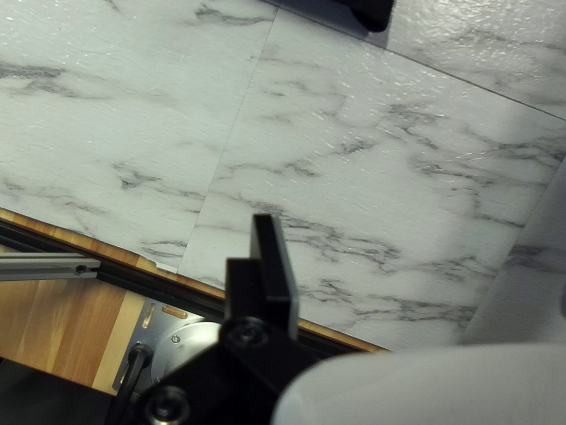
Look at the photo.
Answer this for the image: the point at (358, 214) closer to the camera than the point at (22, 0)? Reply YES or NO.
NO

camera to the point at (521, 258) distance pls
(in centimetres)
roughly 59.3 centimetres

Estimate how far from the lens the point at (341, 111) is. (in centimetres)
roughly 53.2 centimetres

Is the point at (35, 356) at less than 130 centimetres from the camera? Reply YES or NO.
YES

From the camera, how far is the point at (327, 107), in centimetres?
roughly 53.0 centimetres

